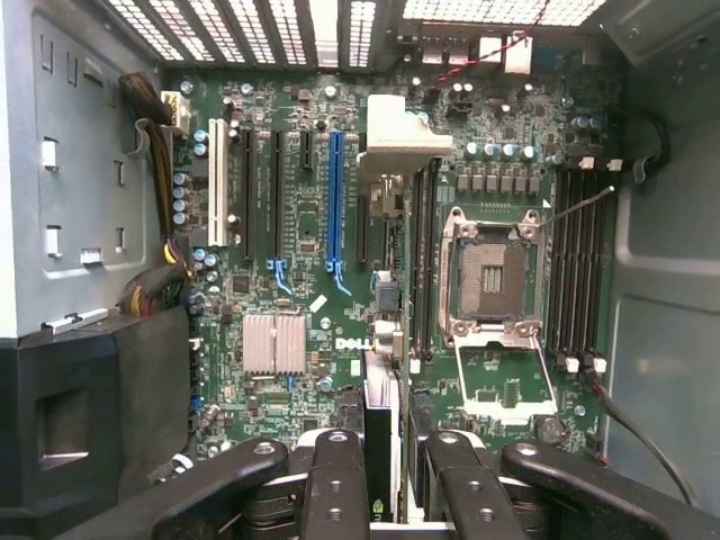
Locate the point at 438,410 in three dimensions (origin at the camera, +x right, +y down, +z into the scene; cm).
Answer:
(6.0, 10.1, 33.2)

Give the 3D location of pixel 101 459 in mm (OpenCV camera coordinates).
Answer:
(-119, 86, 204)

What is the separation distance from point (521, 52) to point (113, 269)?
0.934ft

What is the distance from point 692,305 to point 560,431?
0.13 m

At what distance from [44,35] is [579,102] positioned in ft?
1.06

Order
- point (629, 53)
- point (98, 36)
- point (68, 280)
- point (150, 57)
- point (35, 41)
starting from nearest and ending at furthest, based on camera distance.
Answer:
point (35, 41)
point (68, 280)
point (98, 36)
point (629, 53)
point (150, 57)

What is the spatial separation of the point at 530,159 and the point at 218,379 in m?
0.28

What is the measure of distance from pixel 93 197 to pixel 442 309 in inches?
9.09

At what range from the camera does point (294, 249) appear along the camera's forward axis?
318 mm

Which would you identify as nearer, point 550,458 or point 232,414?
point 550,458

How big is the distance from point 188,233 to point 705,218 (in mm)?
326

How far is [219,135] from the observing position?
11.70 inches

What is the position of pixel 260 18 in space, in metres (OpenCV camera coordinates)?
(-0.053, -0.138, 0.235)

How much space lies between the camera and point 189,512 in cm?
8.2

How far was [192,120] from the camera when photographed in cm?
30.9

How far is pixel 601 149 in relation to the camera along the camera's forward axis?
319 millimetres

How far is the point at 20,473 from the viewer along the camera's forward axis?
176 mm

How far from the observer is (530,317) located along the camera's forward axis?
1.072 feet

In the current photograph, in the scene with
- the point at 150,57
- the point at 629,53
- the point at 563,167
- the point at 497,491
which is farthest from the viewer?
the point at 563,167

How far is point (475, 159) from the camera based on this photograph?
31.7cm

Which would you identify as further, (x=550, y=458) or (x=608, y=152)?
(x=608, y=152)

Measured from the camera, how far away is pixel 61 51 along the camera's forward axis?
0.657 feet

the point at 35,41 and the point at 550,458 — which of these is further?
the point at 35,41
